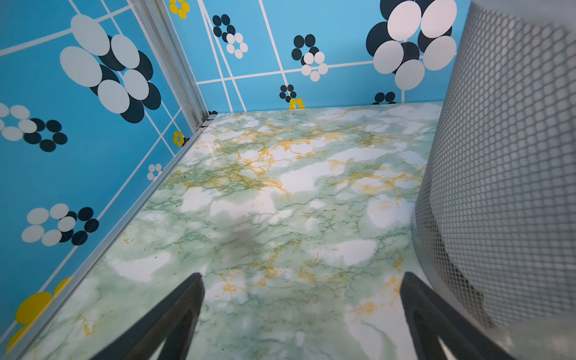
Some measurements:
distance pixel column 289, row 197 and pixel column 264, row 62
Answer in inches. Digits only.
11.5
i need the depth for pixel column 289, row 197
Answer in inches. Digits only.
10.1
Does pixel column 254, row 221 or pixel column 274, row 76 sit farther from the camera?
pixel column 274, row 76
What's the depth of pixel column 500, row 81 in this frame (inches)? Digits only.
3.3
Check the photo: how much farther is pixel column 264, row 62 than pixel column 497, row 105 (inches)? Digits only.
12.8
